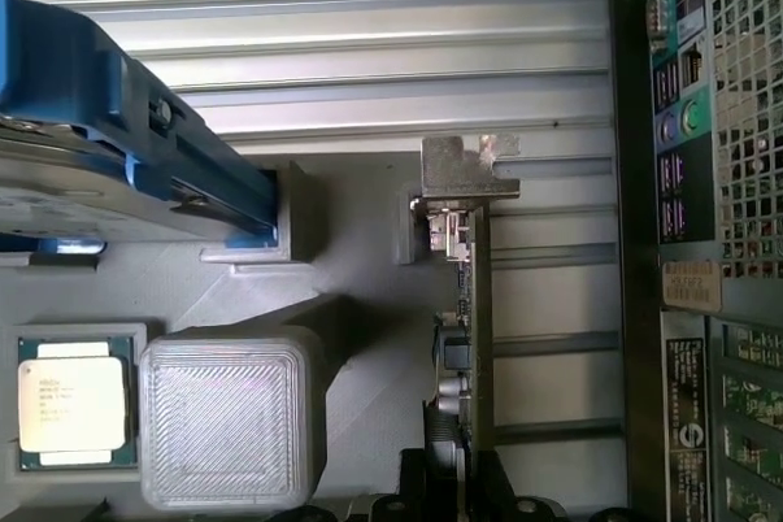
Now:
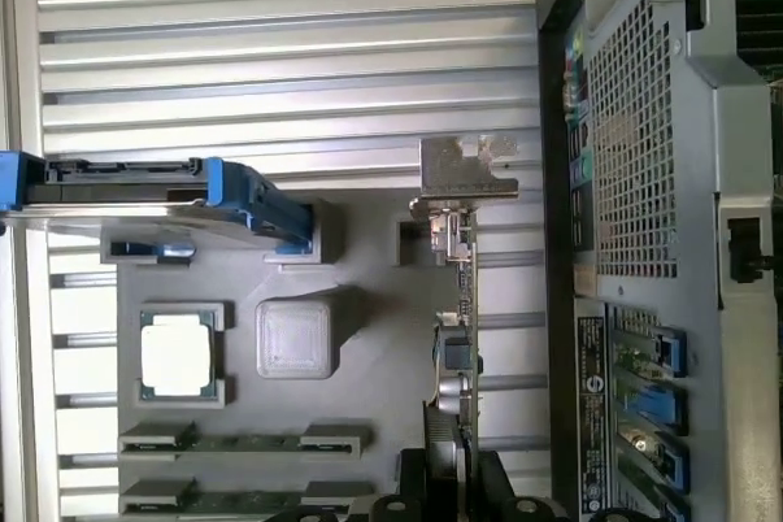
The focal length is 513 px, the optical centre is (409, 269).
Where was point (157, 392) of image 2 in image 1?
[45, 460]
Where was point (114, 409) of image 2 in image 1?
out of view
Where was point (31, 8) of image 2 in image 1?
out of view
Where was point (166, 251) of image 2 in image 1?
[61, 246]
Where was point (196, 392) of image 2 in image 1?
[105, 458]
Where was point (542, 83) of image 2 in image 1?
[611, 4]
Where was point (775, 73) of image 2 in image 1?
out of view
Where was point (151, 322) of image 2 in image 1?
[34, 354]
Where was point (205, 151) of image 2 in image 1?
hidden
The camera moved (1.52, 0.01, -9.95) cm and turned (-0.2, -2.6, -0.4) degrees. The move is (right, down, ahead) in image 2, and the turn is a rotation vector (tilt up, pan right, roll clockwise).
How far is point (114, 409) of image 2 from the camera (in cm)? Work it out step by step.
Match in image 1: out of view, so can't triangulate
Estimated depth: about 33.0 cm
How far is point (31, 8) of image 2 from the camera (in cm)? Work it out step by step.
Match in image 1: out of view, so can't triangulate
Estimated depth: about 33.2 cm
